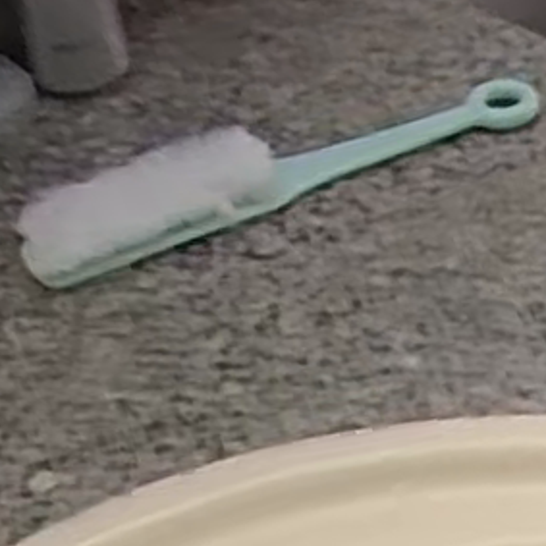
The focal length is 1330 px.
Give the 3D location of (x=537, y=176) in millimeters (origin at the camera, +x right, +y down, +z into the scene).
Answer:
(100, -37, 499)

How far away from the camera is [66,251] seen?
0.488 m

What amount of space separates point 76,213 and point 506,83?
0.596 feet

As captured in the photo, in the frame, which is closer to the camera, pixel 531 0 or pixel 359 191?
pixel 359 191

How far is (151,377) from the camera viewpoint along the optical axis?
44.5 centimetres

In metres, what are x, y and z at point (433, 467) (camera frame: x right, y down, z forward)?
(0.046, 0.055, 0.377)

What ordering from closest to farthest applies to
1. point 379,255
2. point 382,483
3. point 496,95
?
point 382,483
point 379,255
point 496,95

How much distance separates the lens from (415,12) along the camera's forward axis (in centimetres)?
61.6

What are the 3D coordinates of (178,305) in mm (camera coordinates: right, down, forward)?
(-33, 12, 473)

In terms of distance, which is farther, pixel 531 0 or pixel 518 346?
pixel 531 0

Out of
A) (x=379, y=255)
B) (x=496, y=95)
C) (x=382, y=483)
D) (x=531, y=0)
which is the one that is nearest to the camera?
(x=382, y=483)

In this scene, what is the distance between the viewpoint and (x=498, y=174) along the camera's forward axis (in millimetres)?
504

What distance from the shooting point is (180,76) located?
60.3 cm

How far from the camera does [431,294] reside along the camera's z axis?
456mm

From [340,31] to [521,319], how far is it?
22.2 centimetres

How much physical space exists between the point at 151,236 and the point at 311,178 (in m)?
0.067

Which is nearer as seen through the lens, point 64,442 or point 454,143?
point 64,442

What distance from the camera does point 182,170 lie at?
502mm

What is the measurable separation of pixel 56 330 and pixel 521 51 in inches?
9.43

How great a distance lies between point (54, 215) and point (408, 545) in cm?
19.8

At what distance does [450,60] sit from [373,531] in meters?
0.269

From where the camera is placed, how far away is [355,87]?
568mm

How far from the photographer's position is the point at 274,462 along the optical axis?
38.6 centimetres
